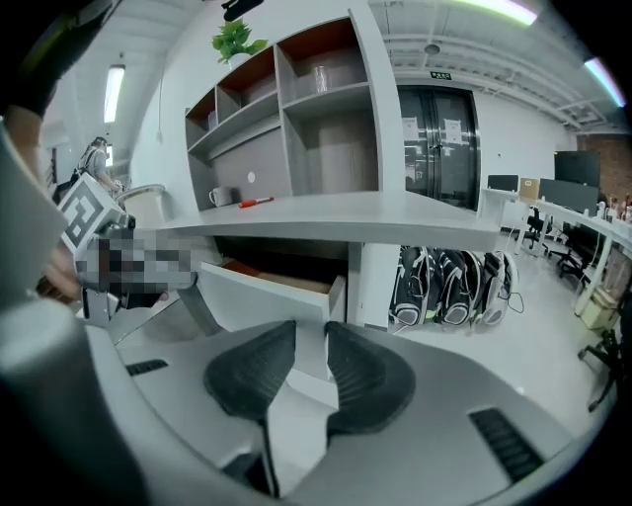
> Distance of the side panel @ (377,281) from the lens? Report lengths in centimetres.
58.1
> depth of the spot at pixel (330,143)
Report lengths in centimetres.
44.0
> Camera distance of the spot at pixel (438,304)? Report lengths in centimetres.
63.6
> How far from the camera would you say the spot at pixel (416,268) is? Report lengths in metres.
0.656
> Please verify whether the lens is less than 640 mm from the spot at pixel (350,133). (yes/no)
yes
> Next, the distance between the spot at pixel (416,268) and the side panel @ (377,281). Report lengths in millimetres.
257
